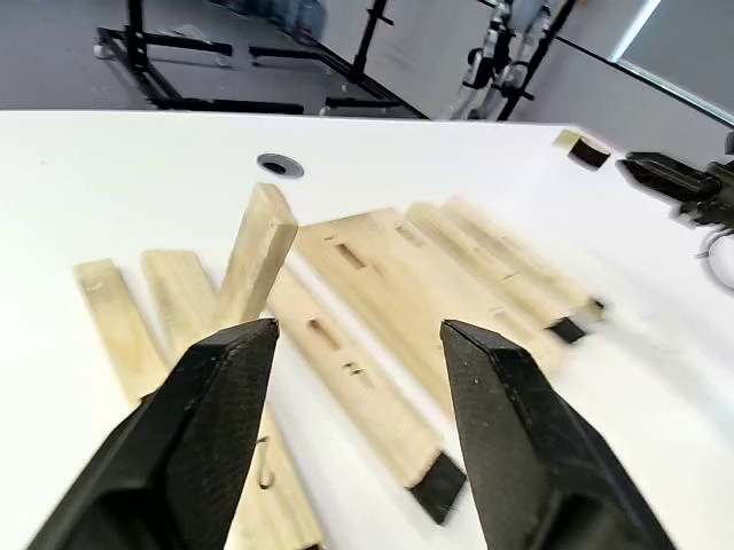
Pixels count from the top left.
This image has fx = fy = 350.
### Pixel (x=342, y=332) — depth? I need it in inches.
10.0 in

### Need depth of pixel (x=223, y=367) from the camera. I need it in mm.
68 mm

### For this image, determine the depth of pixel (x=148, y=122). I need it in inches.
15.4 in

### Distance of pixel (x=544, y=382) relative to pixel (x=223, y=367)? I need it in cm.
6.2 cm

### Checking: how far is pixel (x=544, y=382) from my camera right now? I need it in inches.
2.6 in

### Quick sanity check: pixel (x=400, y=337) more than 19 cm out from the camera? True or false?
true

